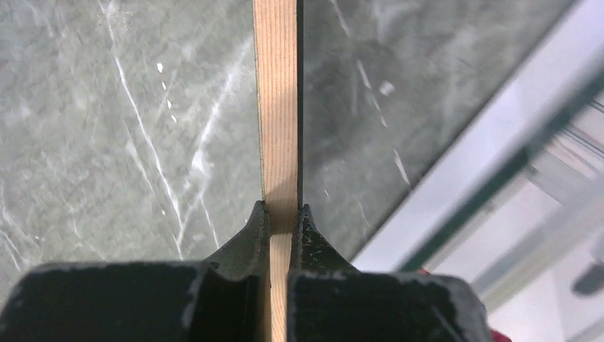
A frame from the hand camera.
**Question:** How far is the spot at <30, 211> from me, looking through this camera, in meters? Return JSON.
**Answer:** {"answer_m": 0.21}

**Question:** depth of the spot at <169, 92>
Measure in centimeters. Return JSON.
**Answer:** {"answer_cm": 18}

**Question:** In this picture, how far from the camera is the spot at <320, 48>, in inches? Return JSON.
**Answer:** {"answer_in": 7}

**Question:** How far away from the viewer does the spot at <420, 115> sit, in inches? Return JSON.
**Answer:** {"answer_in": 7}

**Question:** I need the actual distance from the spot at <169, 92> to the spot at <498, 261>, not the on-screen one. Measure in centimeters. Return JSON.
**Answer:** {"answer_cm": 24}

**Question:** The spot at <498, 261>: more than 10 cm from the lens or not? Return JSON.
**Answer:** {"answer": true}

